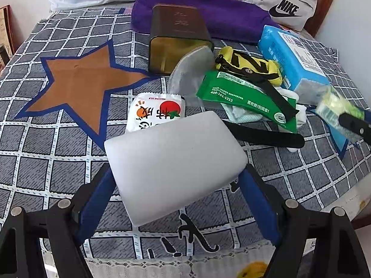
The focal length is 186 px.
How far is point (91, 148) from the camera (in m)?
0.170
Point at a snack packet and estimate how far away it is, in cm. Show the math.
Position in the image: (157, 112)
Opposite edges: (128, 114), (184, 100)
Apparent size = sqrt((184 - 128)^2 + (114 - 100)^2) = 58 px
True size: about 6.4 cm
Depth = focal length * true size / apparent size = 186 * 6.4 / 58 = 20.5 cm
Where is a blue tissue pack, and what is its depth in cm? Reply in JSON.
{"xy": [291, 59], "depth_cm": 24.4}
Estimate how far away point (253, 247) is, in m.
0.135
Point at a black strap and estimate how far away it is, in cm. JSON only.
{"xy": [267, 140], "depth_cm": 20.0}
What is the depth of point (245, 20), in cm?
41.9
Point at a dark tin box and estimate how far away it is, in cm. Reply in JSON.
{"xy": [177, 40], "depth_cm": 20.5}
